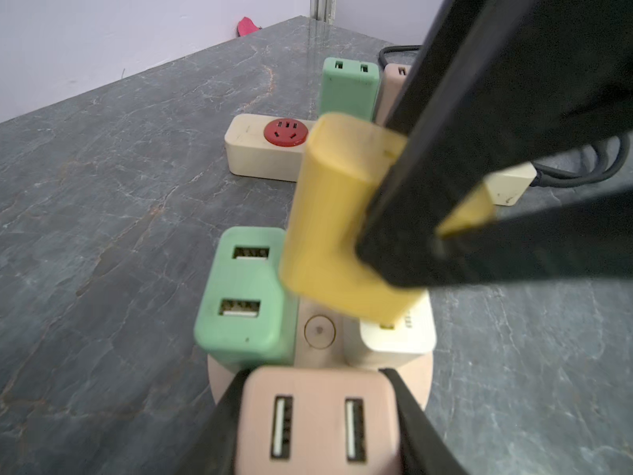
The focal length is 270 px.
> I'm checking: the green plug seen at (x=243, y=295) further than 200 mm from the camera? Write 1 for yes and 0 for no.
0
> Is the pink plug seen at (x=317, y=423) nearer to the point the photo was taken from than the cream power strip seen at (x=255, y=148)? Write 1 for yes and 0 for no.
1
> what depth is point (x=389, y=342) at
75 mm
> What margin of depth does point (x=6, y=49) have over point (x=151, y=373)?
114 mm
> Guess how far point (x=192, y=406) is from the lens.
128 mm
